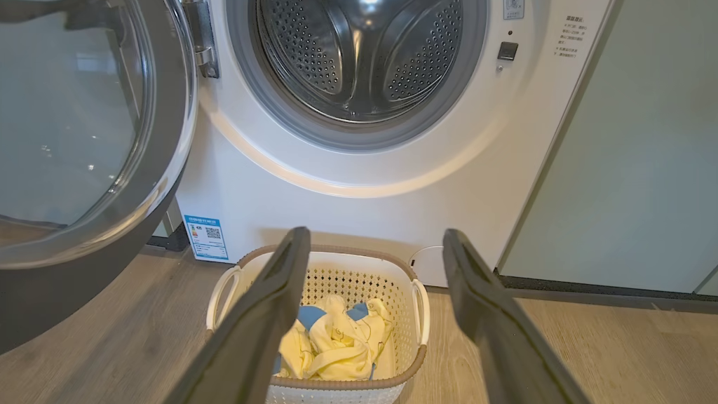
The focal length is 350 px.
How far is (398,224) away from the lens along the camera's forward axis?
1.999 ft

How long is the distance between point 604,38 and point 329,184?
436 mm

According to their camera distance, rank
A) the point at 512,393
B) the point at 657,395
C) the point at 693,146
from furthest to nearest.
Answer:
the point at 657,395 > the point at 693,146 > the point at 512,393

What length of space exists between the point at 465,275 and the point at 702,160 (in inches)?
25.27

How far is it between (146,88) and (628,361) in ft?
2.902

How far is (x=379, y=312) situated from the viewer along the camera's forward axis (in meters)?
0.628

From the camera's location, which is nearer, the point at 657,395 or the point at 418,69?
the point at 418,69

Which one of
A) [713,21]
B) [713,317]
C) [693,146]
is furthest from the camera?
[713,317]

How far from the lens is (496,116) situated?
48.5 cm

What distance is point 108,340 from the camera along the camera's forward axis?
607 millimetres

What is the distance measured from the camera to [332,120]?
1.728ft

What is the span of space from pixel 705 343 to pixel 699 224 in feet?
1.024

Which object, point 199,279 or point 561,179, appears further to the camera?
point 199,279

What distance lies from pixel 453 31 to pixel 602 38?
0.184m

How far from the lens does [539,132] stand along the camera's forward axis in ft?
1.570

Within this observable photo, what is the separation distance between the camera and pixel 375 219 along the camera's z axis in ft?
1.994

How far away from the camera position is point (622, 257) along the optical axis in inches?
24.11

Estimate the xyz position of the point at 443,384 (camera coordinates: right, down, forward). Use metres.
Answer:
(0.141, 0.304, 0.576)

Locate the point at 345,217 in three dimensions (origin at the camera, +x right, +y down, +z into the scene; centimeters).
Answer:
(-2.2, 2.7, 61.0)

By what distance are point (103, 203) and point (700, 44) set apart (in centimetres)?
70.8

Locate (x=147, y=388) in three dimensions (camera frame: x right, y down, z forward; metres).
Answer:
(-0.326, 0.289, 0.548)

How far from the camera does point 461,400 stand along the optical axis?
55.8 cm

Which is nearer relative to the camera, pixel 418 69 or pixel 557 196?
pixel 418 69
